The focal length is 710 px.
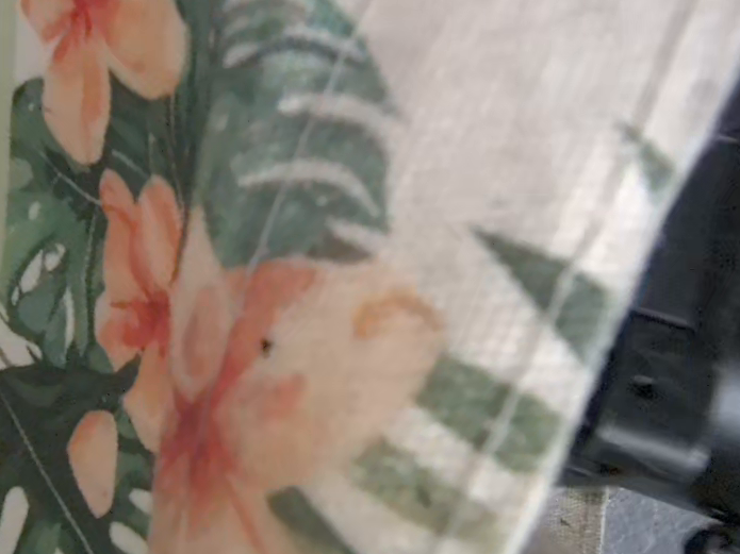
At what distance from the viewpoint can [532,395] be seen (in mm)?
63

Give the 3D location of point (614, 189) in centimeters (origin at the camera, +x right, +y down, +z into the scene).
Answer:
(1.8, -0.6, 6.4)

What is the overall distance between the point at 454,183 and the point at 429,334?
0.012 metres

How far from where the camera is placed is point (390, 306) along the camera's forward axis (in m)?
0.064

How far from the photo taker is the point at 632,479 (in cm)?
14.3

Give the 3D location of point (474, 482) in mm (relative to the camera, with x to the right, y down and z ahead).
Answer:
(8, 16, 63)

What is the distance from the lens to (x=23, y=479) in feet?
0.357

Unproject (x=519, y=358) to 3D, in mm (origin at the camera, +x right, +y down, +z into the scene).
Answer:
(11, 6, 62)

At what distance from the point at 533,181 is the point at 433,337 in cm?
1.4

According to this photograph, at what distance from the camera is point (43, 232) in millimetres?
109

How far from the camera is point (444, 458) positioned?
63 mm

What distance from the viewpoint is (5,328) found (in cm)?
11.2

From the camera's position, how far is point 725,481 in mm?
144

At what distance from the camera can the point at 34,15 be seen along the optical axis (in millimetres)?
105
